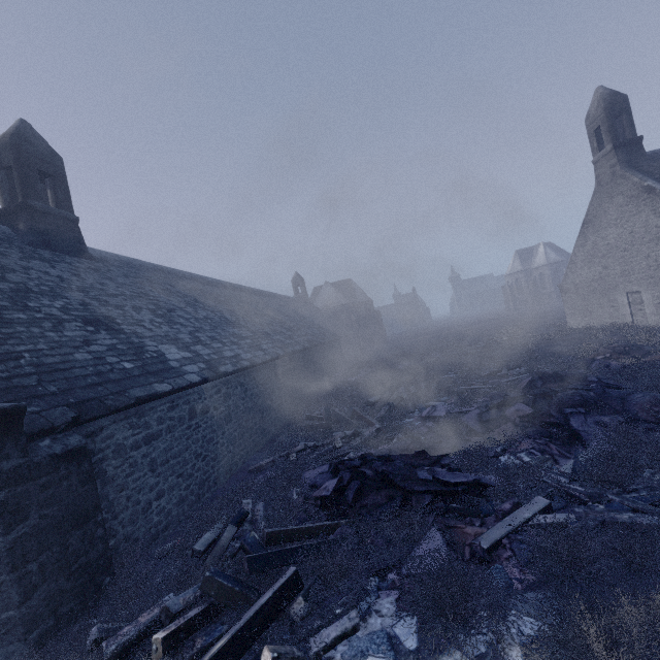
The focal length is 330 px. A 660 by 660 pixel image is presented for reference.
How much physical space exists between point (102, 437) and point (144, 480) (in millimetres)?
1285

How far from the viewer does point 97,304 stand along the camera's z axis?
9.28m

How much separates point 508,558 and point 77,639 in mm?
5250

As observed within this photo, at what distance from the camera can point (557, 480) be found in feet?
17.6

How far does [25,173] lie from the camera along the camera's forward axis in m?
11.1

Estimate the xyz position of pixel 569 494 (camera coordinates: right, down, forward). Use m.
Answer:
(3.59, 2.46, 4.94)

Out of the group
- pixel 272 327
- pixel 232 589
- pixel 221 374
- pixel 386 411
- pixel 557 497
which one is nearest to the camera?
pixel 232 589

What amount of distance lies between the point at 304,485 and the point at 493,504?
357 cm

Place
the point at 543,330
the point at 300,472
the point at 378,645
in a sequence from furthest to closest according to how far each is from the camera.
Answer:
the point at 543,330, the point at 300,472, the point at 378,645

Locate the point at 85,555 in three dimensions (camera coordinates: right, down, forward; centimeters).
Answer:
(-346, 318, 466)

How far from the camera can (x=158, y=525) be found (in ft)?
21.2

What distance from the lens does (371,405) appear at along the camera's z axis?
1221 centimetres

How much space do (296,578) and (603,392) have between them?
7777 mm

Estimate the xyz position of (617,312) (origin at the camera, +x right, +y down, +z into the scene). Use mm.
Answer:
(16917, -1002, 19438)

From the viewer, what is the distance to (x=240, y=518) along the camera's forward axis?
565 centimetres

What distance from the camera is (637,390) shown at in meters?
8.02

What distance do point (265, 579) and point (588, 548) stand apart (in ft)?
12.8

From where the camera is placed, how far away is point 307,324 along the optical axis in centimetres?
2819

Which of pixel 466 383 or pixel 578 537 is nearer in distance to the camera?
pixel 578 537

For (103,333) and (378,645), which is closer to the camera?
(378,645)

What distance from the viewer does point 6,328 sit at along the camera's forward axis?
20.4 ft

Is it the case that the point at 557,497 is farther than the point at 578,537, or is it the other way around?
the point at 557,497

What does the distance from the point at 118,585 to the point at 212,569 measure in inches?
85.0
